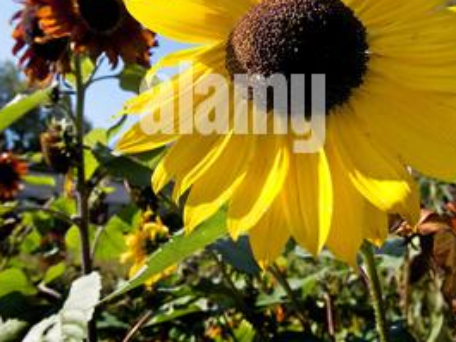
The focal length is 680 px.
In terms of depth, which comes first from the camera: the red sunflower at [92, 7] or the brown disc florets at [301, 43]? Answer: brown disc florets
Find the distance between point [202, 11] and the camera. I need it in mm. A rough figure will do. Answer: 322
In this picture, how far from the camera is the yellow sunflower at [334, 38]? I need it in mm. A rough figure will do. Answer: 313
So how far away from us is the sunflower petal at [441, 35] in this picture? I need it in mm. A rough figure will do. Answer: 287
how much behind point [188, 2] is point [36, 0]
I need it in mm. A rough figure will do. Answer: 204
Distance of point [40, 33] from the lens? I need it in mm. A rough figure will do. Answer: 521
Not the pixel distance, the real one: how far is the sunflower petal at [441, 35] from point [40, 33]? I need it in mm. A rough figure will do. Answer: 334
